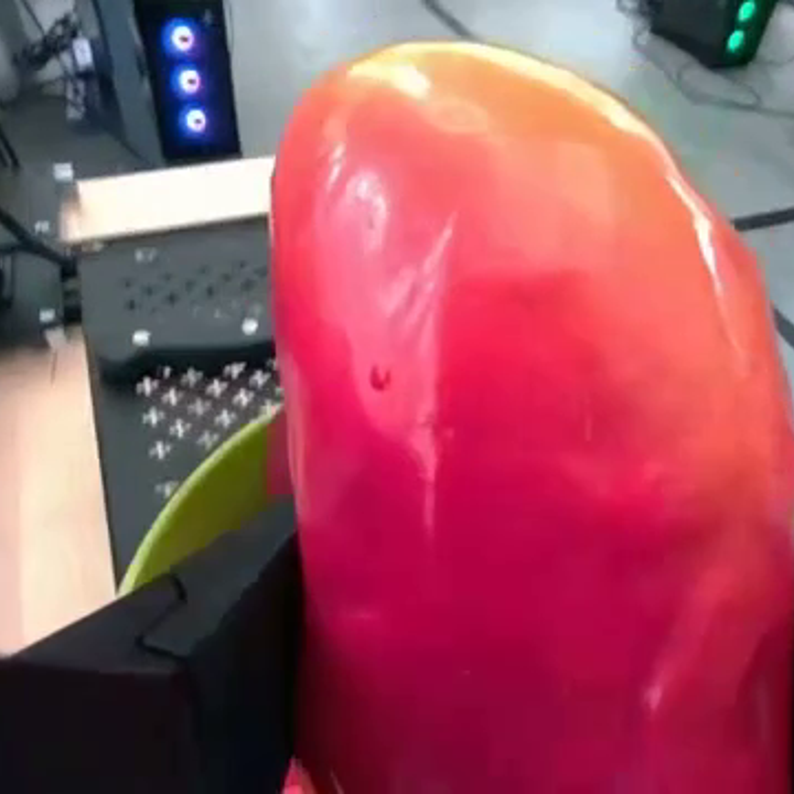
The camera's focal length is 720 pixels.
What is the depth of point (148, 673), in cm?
5.5
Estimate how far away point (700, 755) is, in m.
0.069
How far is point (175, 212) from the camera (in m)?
0.597
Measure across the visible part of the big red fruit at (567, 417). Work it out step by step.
Actual size ≈ 5.4 cm
Edges: (287, 417), (792, 417)
Size in the image = 792 - 287 = 505 px
